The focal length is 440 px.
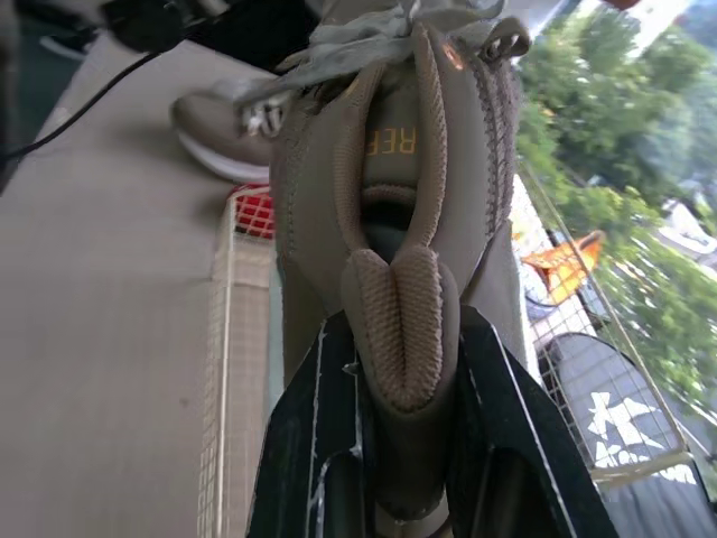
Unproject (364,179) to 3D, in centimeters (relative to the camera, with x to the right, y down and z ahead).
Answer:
(0.1, -2.3, 10.9)

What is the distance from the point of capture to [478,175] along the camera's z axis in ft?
0.338

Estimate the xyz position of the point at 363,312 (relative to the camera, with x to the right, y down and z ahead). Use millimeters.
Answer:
(1, 6, 68)

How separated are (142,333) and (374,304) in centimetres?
34.8

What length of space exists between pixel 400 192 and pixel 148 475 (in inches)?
11.84

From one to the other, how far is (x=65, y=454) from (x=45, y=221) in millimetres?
206

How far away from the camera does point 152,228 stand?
426mm

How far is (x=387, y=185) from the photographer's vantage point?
4.18 inches

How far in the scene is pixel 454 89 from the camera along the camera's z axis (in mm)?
106

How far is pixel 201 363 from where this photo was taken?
366 millimetres

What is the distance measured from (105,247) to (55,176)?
0.094 meters

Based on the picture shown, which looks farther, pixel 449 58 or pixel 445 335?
pixel 449 58

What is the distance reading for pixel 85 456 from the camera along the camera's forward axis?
0.966 feet

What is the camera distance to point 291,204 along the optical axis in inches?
4.58

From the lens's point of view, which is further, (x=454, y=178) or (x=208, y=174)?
(x=208, y=174)

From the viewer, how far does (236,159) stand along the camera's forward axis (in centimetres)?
49.1

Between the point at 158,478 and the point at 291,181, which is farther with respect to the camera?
the point at 158,478
